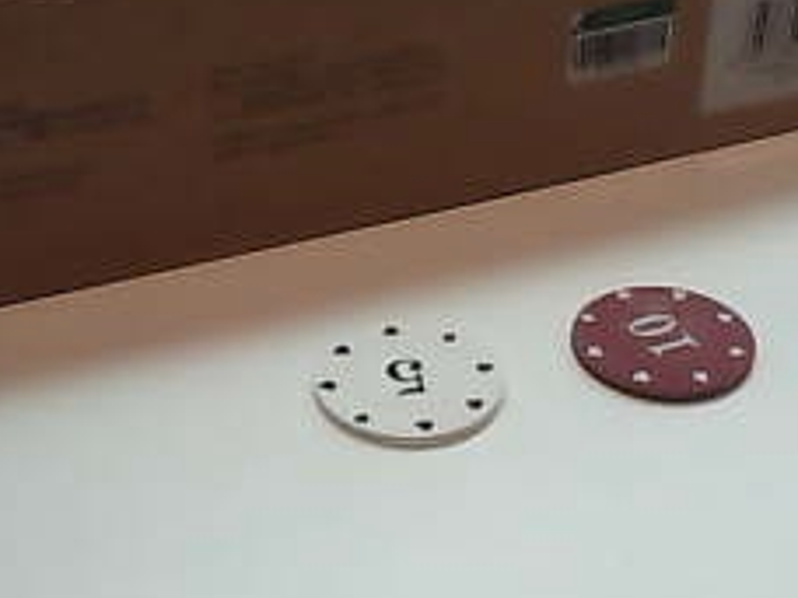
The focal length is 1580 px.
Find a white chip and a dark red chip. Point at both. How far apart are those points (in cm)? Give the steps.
White chip: at (400, 386), depth: about 31.4 cm
Dark red chip: at (656, 344), depth: about 32.7 cm
Gap in the image plane: about 5.3 cm
Depth gap = 32.7 - 31.4 = 1.3 cm
Distance = sqrt(gap in the image plane^2 + depth gap^2) = sqrt(5.3^2 + 1.3^2) = 5.5 cm
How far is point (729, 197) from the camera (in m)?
0.378
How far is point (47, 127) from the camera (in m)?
0.312
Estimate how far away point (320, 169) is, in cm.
34.6
